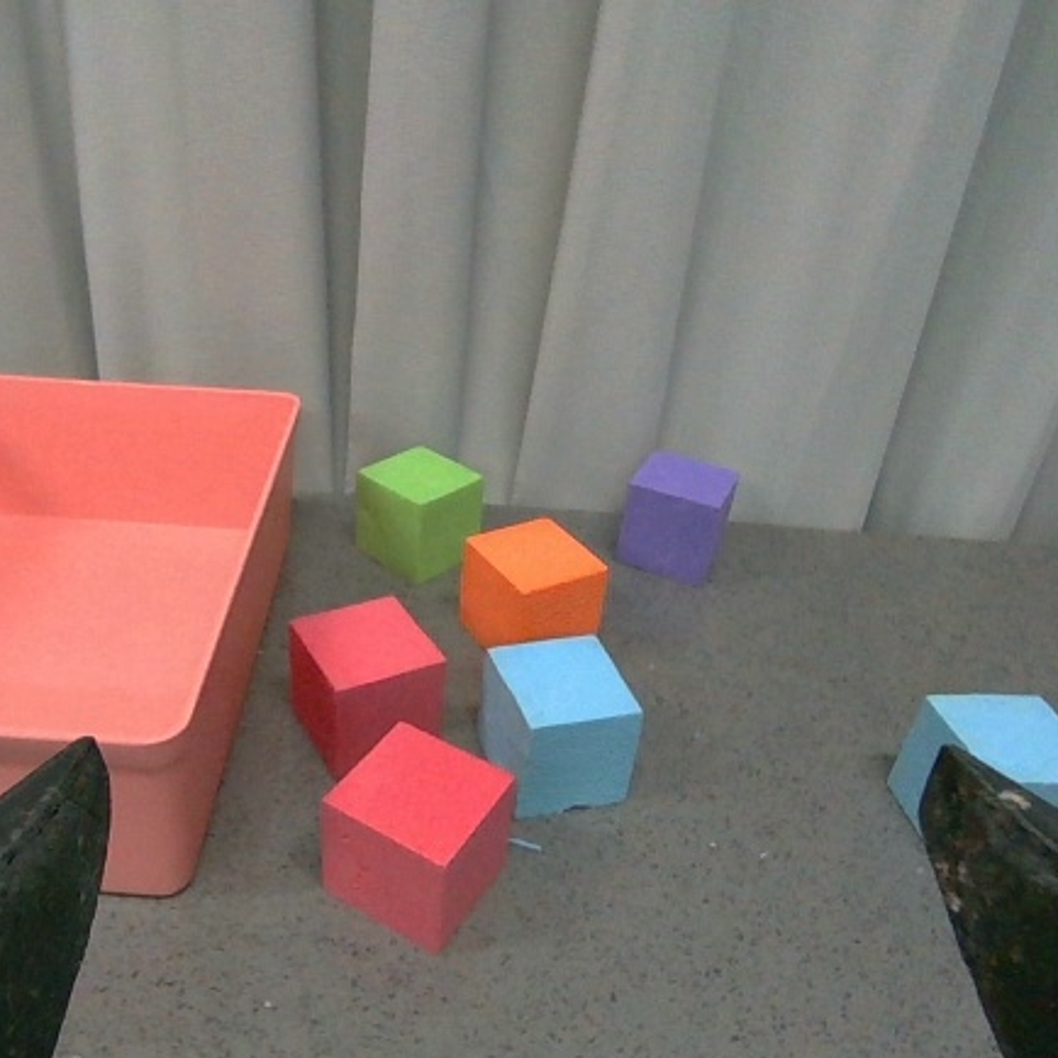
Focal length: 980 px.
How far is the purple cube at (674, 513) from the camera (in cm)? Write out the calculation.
True size ≈ 7.9 cm
Edges: (658, 571), (691, 459)
Apparent size = √((691 − 658)² + (571 − 459)²) = 117 px
Distance from the camera = focal length × true size ÷ apparent size = 980 × 7.9 ÷ 117 = 66.2 cm
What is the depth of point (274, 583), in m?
0.602
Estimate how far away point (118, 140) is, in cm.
60.7
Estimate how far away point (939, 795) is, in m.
0.098
